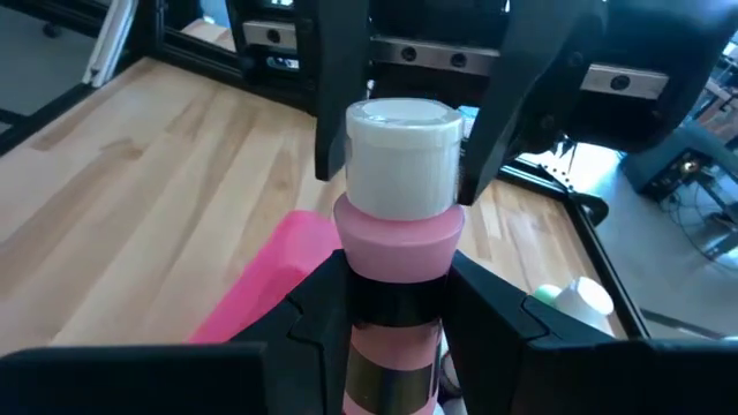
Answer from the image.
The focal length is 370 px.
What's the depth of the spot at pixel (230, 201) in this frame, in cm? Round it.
Looks like 41 centimeters.

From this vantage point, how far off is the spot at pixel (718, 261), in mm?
Depth: 2672 millimeters.

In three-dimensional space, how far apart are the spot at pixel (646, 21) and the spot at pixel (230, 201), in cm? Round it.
Roughly 38 centimeters.

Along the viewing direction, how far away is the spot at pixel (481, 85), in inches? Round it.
It's roughly 6 inches from the lens.

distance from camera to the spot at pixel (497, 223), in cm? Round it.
Roughly 56 centimeters.

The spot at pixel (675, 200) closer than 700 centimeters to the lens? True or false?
true

